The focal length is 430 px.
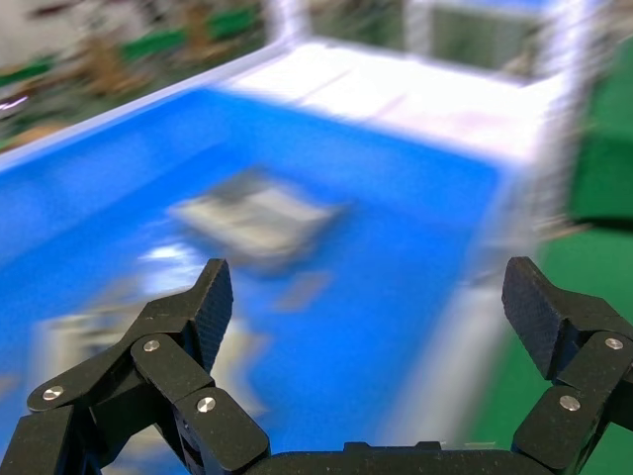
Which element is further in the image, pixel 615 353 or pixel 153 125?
pixel 153 125

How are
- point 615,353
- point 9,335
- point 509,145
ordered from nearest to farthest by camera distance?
point 615,353
point 9,335
point 509,145

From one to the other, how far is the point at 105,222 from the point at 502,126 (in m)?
0.461

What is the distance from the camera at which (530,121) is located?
0.530 meters

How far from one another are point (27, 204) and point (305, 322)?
23.7 cm

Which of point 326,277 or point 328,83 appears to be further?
point 328,83

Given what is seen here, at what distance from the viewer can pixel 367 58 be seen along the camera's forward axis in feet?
2.361

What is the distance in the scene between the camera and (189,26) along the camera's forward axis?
318.6 cm

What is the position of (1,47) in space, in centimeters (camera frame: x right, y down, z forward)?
(-195.7, -118.6, 276.7)

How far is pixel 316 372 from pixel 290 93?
17.78 inches

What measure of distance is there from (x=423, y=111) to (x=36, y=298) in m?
0.481

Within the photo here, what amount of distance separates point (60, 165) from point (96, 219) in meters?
0.056

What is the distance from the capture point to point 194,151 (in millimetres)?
454

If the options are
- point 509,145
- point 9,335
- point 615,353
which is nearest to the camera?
point 615,353

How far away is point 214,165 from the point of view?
45.3cm

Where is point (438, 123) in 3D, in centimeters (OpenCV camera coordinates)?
(15.7, -14.6, 54.7)

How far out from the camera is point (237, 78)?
65.8 centimetres

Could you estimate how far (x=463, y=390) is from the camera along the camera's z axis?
0.258 m

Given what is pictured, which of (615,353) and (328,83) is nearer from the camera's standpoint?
(615,353)

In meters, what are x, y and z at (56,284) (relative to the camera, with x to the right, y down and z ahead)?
(-0.201, 0.037, 0.341)

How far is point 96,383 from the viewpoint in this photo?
0.099 m

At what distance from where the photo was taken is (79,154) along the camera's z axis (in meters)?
0.363

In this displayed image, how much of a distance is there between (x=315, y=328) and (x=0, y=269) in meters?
0.253
